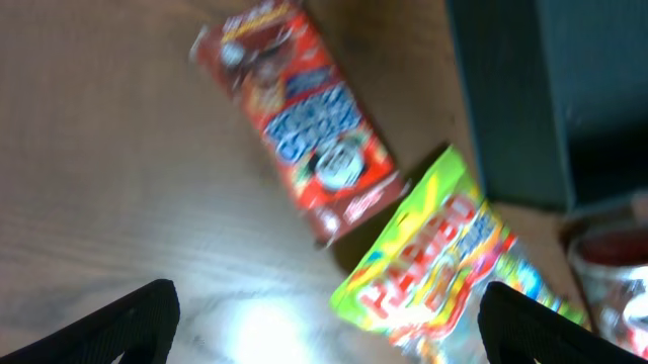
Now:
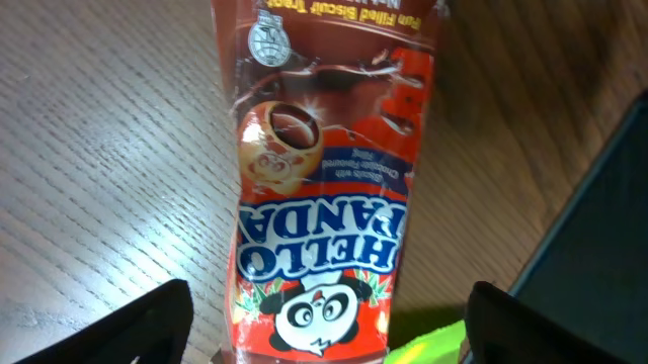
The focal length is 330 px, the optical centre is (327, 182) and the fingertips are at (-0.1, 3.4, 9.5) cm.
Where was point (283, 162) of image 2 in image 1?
[269, 97]
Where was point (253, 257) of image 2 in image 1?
[285, 150]
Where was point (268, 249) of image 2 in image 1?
[288, 141]
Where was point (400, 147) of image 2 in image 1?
[318, 62]
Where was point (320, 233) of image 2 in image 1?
[308, 122]
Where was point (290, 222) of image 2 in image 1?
[290, 124]
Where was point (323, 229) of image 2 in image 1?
[308, 120]
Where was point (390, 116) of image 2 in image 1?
[303, 52]
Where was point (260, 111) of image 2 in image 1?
[246, 82]
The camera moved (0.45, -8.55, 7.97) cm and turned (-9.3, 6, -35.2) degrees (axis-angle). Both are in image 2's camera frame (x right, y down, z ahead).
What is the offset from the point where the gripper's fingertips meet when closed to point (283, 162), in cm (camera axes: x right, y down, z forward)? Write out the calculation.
In image 1: (269, 97)
Lens distortion: small
Without the rotation = (269, 97) rotated by (9.3, -6, 35.2) degrees = (312, 8)
Disparity in y = 8 - 162 = -154 px
Pixels from centre = 8 - 182 = -174 px
Depth = (focal length × move down - pixels from centre × move ahead) / disparity = (330 × (-8.55) - (-174) × 7.97) / (-154) = (-2821.5 - (-1386.78)) / (-154) = -1434.72 / (-154) = 9.3 cm
Right of the camera = (x - centre x) × depth / focal length = (283 - 327) × 9.3 / 330 = -1.2 cm
Down from the camera = (y - centre y) × depth / focal length = (162 - 182) × 9.3 / 330 = -0.6 cm
Offset = (right, down, depth) - fingertips = (-1.2, -0.6, 9.3) - (-0.1, 3.4, 9.5) = (-1.1, -4.0, -0.2) cm
Between the fingers? no
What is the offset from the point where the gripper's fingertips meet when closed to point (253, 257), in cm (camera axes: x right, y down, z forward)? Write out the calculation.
In image 1: (285, 150)
Lens distortion: small
Without the rotation = (285, 150) rotated by (9.3, -6, 35.2) degrees = (294, 67)
Disparity in y = 67 - 257 = -190 px
Pixels from centre = 67 - 182 = -115 px
Depth = (focal length × move down - pixels from centre × move ahead) / disparity = (330 × (-8.55) - (-115) × 7.97) / (-190) = (-2821.5 - (-916.55)) / (-190) = -1904.95 / (-190) = 10.0 cm
Right of the camera = (x - centre x) × depth / focal length = (253 - 327) × 10.0 / 330 = -2.2 cm
Down from the camera = (y - centre y) × depth / focal length = (257 - 182) × 10.0 / 330 = 2.3 cm
Offset = (right, down, depth) - fingertips = (-2.2, 2.3, 10.0) - (-0.1, 3.4, 9.5) = (-2.1, -1.1, 0.5) cm
Between the fingers? maybe
